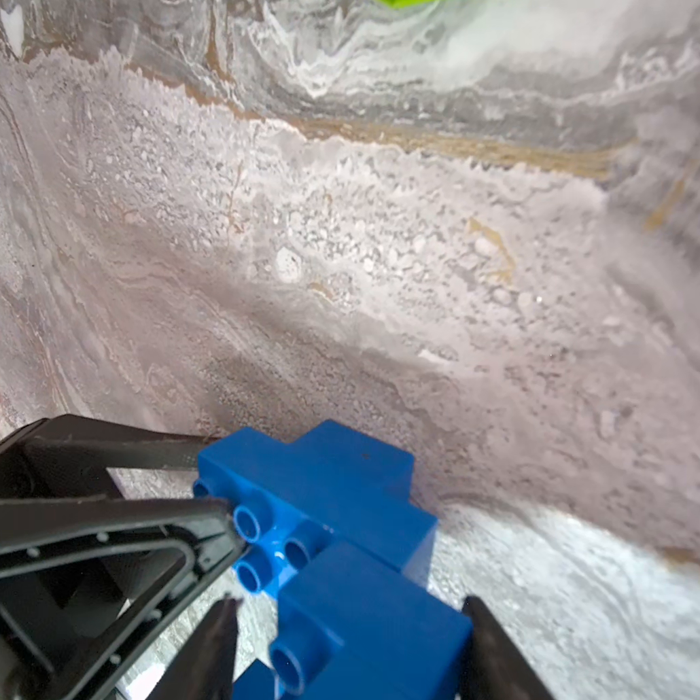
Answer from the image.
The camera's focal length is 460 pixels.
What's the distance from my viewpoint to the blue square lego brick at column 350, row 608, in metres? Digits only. 0.084
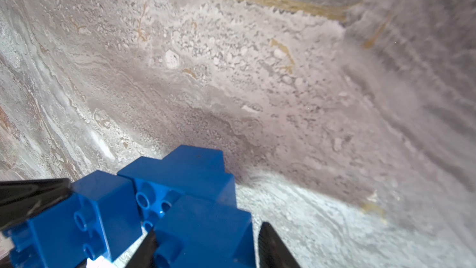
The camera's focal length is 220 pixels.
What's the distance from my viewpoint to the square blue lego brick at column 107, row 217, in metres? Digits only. 0.099
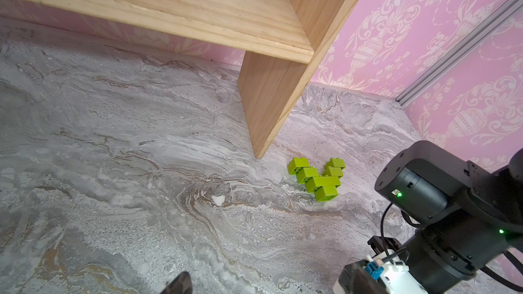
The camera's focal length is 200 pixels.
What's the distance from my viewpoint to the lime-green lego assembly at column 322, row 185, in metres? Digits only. 0.380
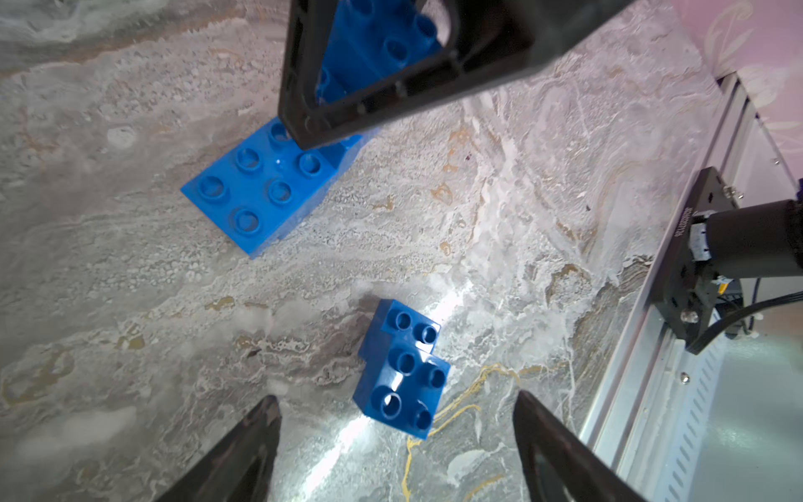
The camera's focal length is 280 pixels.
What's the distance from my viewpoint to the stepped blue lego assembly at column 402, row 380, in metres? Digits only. 0.123
